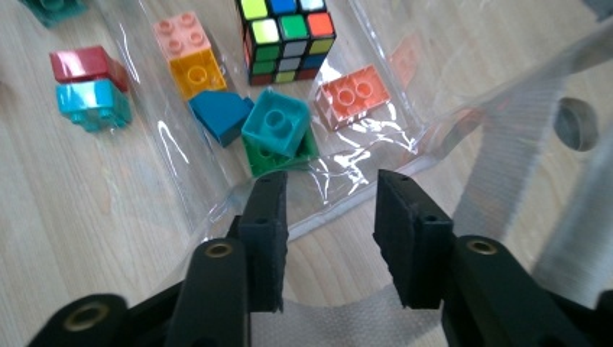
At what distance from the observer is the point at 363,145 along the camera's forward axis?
0.253 m

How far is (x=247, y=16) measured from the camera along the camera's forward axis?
194 millimetres

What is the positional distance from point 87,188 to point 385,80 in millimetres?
241

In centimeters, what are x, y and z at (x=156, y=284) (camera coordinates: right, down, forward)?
(-10.1, 7.5, 21.3)

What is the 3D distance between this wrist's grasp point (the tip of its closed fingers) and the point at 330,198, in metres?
0.129

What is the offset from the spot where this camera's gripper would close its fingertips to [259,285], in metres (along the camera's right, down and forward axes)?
(-0.020, 0.020, -0.039)

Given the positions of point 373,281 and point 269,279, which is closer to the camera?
point 269,279

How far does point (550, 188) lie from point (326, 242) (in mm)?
208

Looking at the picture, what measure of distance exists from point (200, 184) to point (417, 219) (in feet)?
0.609

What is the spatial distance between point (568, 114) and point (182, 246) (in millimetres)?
356

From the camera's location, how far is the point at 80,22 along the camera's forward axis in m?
0.234

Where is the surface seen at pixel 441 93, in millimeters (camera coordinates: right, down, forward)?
(118, -70, 274)

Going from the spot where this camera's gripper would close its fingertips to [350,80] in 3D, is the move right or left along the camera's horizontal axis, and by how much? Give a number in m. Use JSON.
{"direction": "right", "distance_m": 0.024}

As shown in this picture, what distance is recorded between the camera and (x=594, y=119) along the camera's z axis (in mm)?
296

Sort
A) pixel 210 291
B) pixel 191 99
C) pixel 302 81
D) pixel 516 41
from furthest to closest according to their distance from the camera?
1. pixel 516 41
2. pixel 302 81
3. pixel 191 99
4. pixel 210 291

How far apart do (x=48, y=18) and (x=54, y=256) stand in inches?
6.66

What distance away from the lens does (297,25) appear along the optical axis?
0.198 metres

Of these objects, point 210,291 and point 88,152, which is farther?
point 88,152

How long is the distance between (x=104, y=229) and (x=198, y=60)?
13.4 cm

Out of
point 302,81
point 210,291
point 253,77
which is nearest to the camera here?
point 210,291

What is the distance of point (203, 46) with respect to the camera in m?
0.223

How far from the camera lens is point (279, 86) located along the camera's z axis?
0.820 feet

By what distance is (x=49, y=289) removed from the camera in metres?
0.202

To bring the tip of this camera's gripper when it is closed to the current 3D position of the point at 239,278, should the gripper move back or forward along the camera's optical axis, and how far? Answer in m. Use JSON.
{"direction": "back", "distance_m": 0.054}

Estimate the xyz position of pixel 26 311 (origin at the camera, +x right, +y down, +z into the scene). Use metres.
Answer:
(-0.177, 0.087, 0.198)

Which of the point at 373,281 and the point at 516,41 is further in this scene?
the point at 516,41

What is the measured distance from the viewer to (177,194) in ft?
0.737
